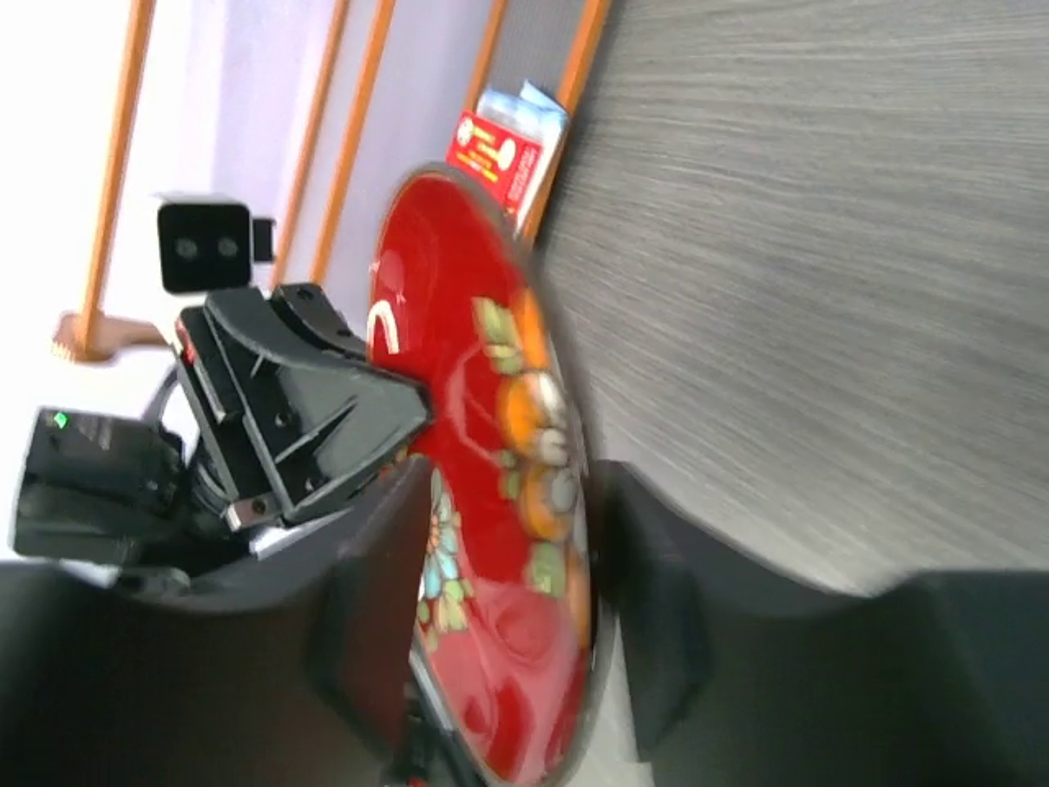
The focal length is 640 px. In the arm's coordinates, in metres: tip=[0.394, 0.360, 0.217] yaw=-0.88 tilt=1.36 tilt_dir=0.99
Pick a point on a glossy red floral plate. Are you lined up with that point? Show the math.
Glossy red floral plate: pixel (461, 318)
Where the gripper would land if lowered vertically: (514, 470)
Offset right in the image ~ -0.015 m
Offset up in the image ~ 0.042 m
Image right, in the arm's axes = (cos(yaw), sin(yaw)) = (cos(-0.88), sin(-0.88)) = (0.637, -0.771)
Image up, in the arm's axes = (-sin(yaw), cos(yaw)) = (0.771, 0.637)
Move = offset right * image right + offset up * image up = -0.015 * (0.637, -0.771) + 0.042 * (0.771, 0.637) = (0.023, 0.038) m
Target = tip + move = (0.394, 0.360) + (0.023, 0.038) = (0.417, 0.398) m
Length of the move = sqrt(0.023**2 + 0.038**2) = 0.044 m
Lined up (within 0.02 m)? 0.044 >= 0.02, so no
